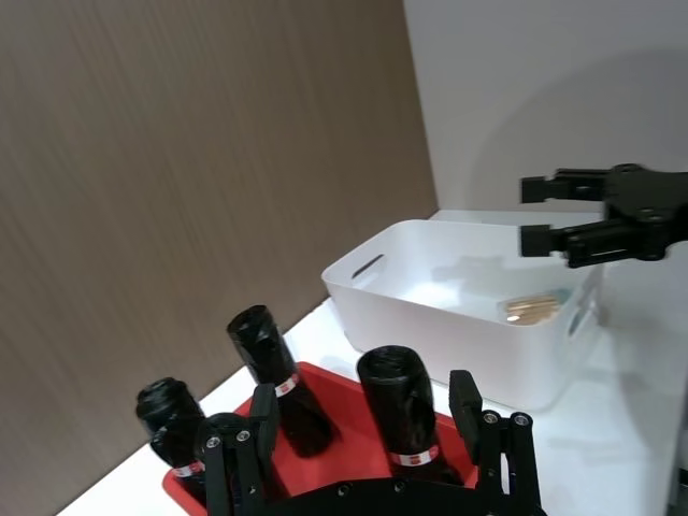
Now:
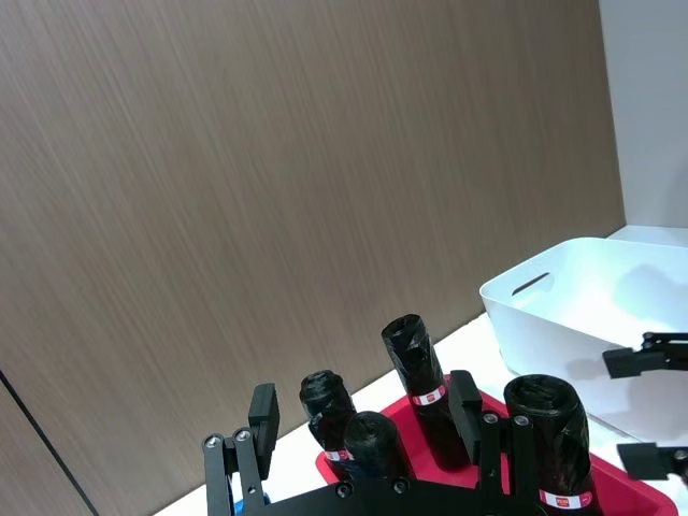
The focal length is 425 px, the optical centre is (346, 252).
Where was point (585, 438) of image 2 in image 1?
[430, 397]
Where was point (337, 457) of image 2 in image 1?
[188, 472]
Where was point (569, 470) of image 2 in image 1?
[418, 429]
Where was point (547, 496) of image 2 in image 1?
[402, 457]
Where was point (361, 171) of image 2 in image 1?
[192, 158]
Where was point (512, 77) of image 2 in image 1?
[339, 70]
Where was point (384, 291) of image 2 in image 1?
[226, 286]
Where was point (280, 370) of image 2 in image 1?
[108, 388]
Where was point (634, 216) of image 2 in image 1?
[445, 201]
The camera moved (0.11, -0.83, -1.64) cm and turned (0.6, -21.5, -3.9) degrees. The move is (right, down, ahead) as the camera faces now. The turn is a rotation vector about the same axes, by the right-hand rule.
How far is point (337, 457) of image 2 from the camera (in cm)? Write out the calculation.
Same point in image 1: (188, 472)
Lens distortion: small
Without the rotation = (188, 472) rotated by (-0.6, 21.5, 3.9) degrees = (340, 457)
Parallax in x = 340 − 337 = 3 px, too small to triangulate
Estimated depth ≈ 37.6 cm
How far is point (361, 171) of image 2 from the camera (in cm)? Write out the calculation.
Same point in image 1: (192, 158)
Lens distortion: small
Without the rotation = (192, 158) rotated by (-0.6, 21.5, 3.9) degrees = (364, 164)
Parallax in y = 164 − 171 = -7 px, too small to triangulate
Estimated depth ≈ 57.9 cm
